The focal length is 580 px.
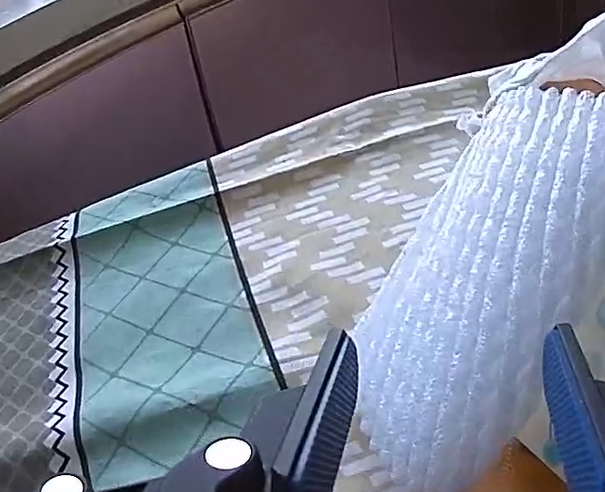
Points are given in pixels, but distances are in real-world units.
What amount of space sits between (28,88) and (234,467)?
50.9 cm

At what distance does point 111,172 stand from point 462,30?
700 millimetres

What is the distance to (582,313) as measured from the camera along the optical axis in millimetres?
124

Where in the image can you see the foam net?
[498,266]

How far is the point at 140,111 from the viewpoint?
0.585 meters

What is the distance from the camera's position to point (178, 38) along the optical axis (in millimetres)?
585

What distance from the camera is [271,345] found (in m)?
0.230

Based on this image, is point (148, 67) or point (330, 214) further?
point (148, 67)

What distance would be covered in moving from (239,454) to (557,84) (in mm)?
205

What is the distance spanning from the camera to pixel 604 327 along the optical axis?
0.122m

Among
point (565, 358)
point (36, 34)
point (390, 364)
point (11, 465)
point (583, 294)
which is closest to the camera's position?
point (565, 358)

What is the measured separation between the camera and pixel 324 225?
28.1 cm

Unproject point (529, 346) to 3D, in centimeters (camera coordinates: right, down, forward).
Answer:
(5.2, 2.4, 12.5)

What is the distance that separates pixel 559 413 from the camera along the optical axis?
0.094 metres

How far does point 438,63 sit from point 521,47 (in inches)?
13.55

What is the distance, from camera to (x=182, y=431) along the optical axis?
0.206 m

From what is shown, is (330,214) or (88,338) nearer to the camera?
(88,338)

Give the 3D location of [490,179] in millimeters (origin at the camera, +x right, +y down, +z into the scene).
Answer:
(50, -18, 149)
